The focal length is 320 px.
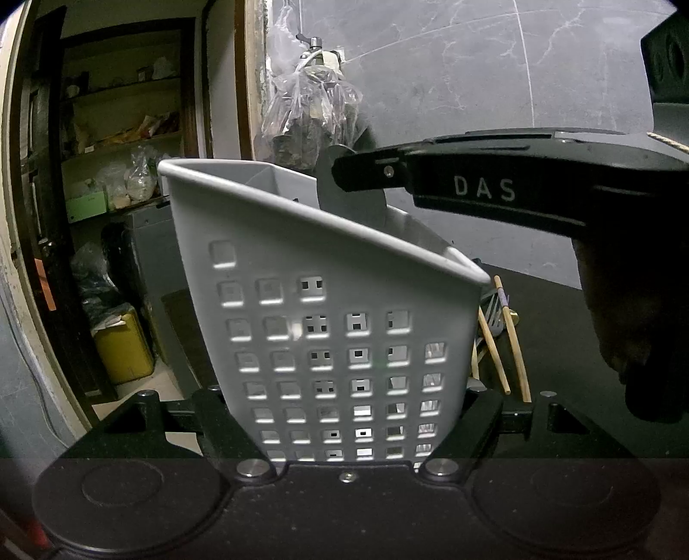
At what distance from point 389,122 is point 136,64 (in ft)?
5.91

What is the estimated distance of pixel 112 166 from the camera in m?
1.36

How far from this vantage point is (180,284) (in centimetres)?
106.1

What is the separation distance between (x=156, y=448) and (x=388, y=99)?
0.68 metres

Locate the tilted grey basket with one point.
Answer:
[327, 345]

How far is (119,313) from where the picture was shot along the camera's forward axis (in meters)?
1.26

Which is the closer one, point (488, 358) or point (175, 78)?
point (488, 358)

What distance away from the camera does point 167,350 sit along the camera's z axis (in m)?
1.09

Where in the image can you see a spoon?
[351, 196]

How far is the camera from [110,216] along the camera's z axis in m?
1.40

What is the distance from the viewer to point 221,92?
51.43 inches

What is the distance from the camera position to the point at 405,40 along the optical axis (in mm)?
473

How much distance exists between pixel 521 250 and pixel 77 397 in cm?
110.7

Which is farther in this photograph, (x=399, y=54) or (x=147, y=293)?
(x=147, y=293)

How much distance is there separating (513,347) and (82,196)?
6.361 feet

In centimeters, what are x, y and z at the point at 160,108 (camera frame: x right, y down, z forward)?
(-110.4, -112.6, 142.9)

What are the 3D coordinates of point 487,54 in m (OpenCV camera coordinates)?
(0.222, -0.391, 0.373)

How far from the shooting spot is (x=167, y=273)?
1016mm

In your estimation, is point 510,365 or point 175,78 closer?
point 510,365
